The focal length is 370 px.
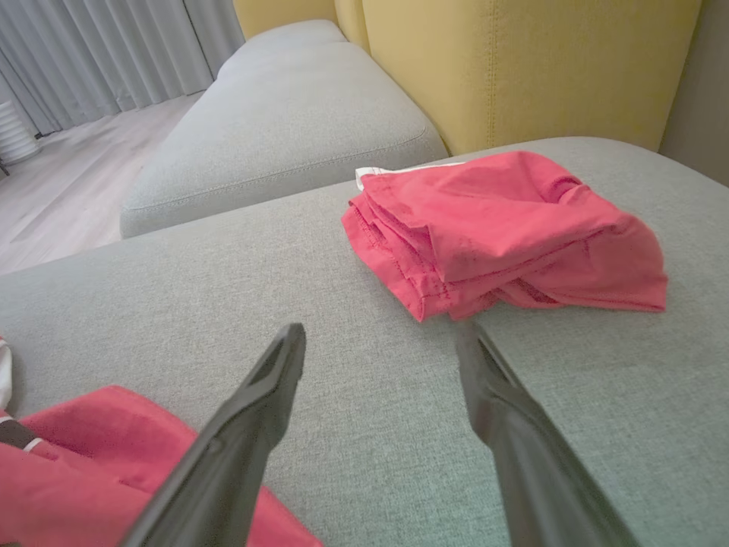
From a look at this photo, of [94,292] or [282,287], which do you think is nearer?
[282,287]

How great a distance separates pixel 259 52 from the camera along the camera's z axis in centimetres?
161.5

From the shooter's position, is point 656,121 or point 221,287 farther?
point 656,121

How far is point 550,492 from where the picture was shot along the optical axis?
59 mm

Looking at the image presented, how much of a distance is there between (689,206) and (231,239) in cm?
37.6

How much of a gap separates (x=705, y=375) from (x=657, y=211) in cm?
15.3

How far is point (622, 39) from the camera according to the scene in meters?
0.472

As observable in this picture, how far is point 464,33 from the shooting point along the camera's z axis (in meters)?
0.509

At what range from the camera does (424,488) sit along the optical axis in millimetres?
153

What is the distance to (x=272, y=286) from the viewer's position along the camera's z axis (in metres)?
0.274

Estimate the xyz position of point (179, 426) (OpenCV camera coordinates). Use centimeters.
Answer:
(-9.1, 7.5, 18.0)

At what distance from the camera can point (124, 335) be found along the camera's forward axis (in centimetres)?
26.2

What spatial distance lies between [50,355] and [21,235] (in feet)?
5.893

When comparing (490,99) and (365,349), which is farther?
(490,99)

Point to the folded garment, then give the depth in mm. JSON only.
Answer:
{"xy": [497, 220], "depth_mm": 195}

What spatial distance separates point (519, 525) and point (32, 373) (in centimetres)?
32.0

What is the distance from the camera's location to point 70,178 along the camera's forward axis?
81.34 inches

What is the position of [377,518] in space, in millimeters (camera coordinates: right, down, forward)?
(5, 103, 148)
